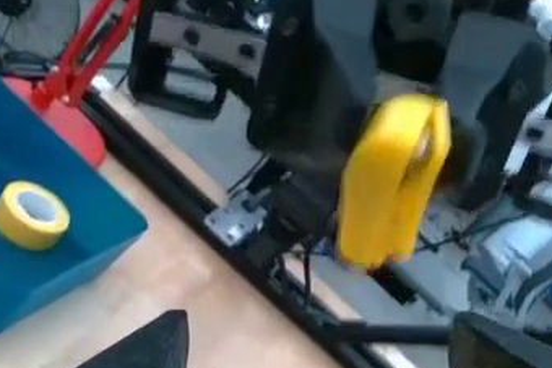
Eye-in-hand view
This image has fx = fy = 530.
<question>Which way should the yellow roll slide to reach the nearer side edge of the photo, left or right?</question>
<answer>Left</answer>
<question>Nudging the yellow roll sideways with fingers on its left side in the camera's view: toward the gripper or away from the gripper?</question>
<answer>Toward the gripper</answer>
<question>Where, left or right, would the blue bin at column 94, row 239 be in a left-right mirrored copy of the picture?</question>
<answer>Right</answer>
